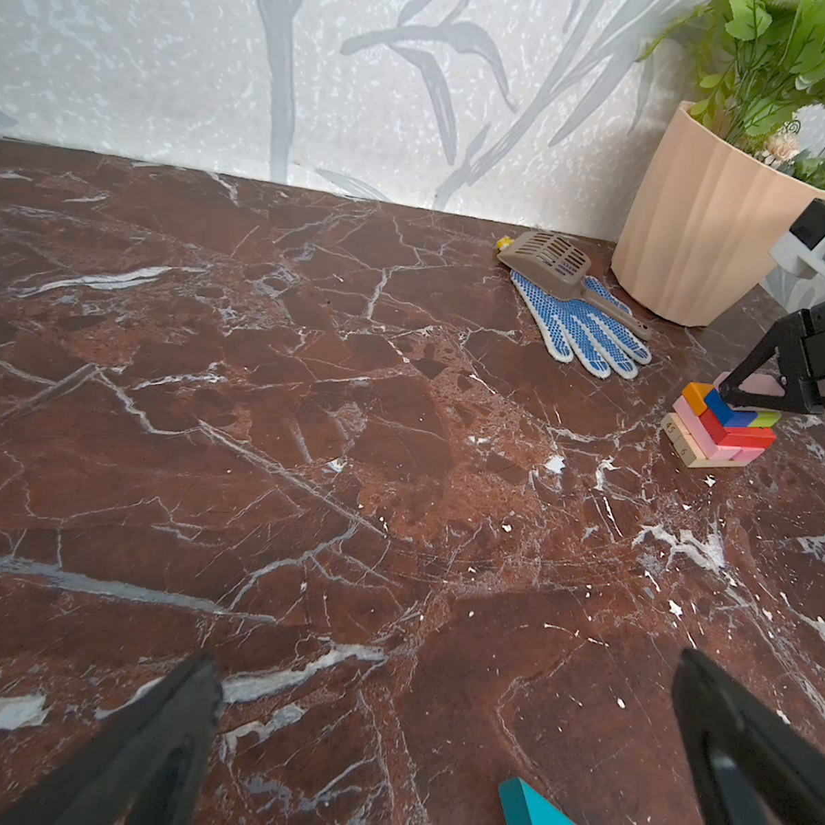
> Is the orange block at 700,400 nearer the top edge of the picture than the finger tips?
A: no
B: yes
B: yes
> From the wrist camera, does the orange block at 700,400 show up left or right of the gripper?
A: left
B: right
B: right
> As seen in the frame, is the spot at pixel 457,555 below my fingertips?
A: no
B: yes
A: no
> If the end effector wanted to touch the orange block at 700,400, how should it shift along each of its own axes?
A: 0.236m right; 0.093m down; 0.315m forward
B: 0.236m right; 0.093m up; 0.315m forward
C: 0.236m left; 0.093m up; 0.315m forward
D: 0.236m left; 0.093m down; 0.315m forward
A: 0.236m right; 0.093m down; 0.315m forward
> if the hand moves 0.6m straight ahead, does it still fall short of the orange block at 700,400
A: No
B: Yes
A: No
